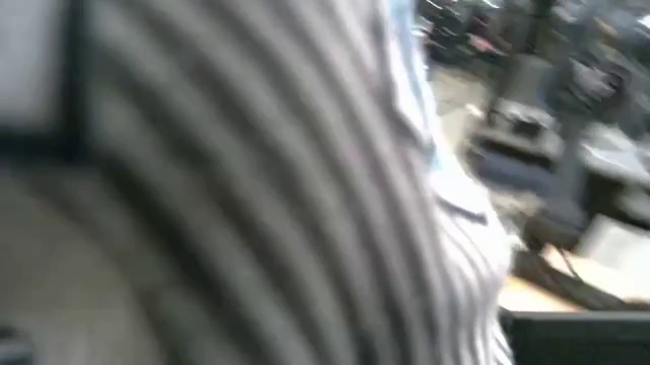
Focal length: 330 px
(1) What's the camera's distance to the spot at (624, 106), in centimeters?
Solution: Around 32.9 centimeters.
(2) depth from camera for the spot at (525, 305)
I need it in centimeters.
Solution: The depth is 58.3 centimeters.
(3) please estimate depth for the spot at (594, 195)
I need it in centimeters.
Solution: It's roughly 88.9 centimeters from the lens.
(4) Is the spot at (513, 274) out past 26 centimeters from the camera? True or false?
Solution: true
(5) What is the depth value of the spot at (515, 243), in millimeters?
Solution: The spot at (515, 243) sits about 651 millimeters away.
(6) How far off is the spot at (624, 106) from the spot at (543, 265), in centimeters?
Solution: Approximately 42.9 centimeters.
